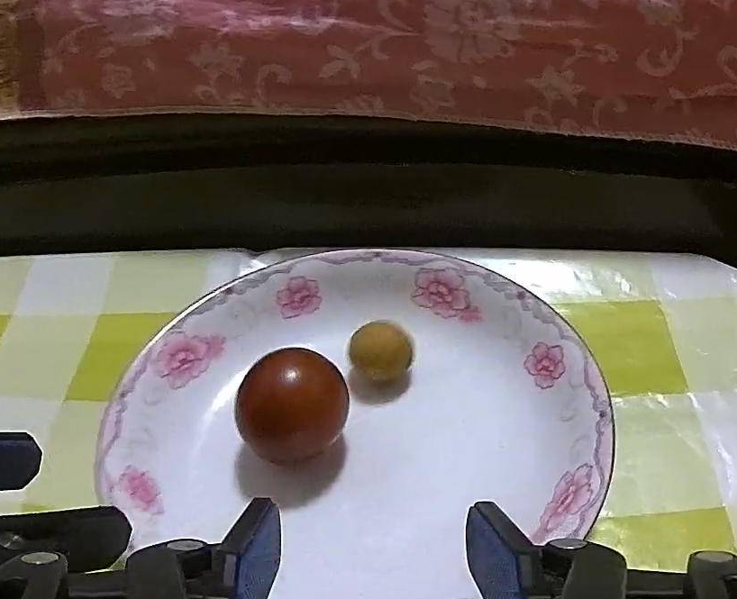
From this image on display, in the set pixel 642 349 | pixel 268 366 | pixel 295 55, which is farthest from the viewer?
pixel 295 55

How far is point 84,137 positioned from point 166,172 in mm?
61

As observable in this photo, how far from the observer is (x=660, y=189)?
1.025 feet

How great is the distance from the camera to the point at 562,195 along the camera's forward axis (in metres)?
0.323

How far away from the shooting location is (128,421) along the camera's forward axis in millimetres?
240

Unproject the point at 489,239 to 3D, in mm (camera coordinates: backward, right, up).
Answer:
(-342, 62, 32)

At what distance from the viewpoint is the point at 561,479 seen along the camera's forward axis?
21.4cm

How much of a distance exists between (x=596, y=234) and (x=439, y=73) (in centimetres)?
11.5

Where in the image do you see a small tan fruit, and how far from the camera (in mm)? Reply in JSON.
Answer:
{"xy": [379, 348], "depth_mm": 260}

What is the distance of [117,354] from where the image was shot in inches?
12.09

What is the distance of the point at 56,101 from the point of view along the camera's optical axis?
0.336 m

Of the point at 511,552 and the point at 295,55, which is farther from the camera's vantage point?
the point at 295,55

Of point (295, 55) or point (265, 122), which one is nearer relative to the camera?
point (295, 55)

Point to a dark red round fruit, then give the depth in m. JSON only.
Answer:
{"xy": [292, 406], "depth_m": 0.220}

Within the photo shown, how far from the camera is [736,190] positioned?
304 millimetres

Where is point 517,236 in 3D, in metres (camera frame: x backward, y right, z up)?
(-0.340, 0.077, 0.033)

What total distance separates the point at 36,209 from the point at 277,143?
15.1 centimetres

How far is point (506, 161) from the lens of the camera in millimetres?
331
